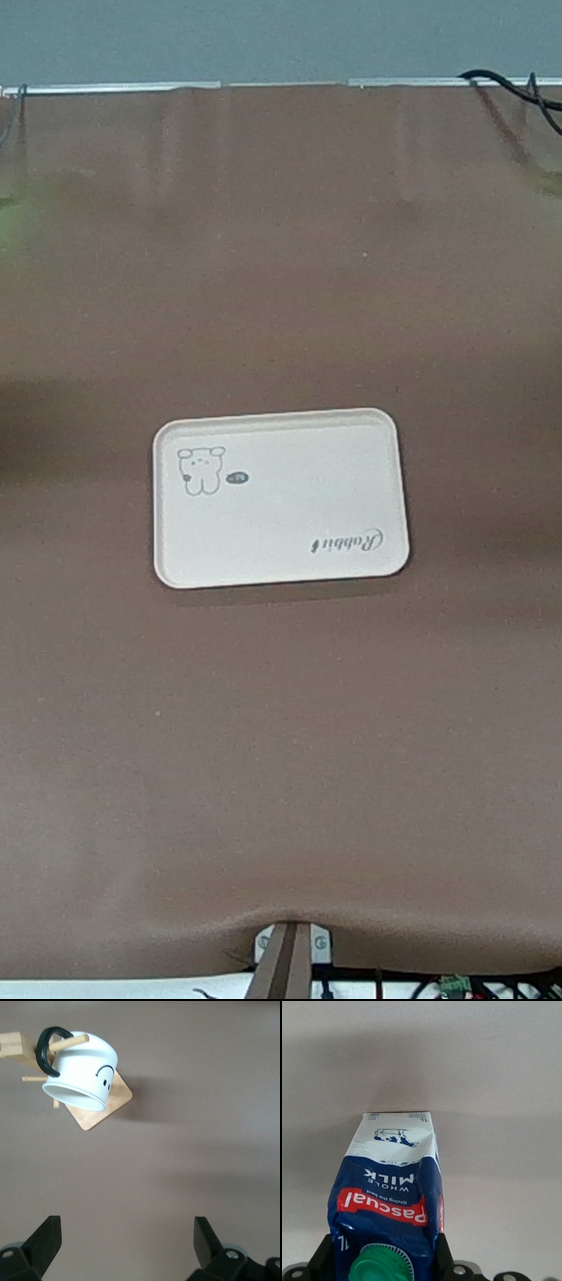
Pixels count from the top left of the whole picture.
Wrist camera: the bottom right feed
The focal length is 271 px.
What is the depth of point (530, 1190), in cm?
34.1
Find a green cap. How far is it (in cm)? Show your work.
Location: (381, 1277)
Opposite edges: (348, 1278), (413, 1278)
Apparent span = 413 − 348 = 65 px
Actual span ≈ 3.3 cm
Distance from the camera = focal length × actual span / apparent span = 271 × 3.3 / 65 = 13.8 cm
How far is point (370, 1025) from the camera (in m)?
0.260
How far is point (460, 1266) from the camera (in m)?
0.117
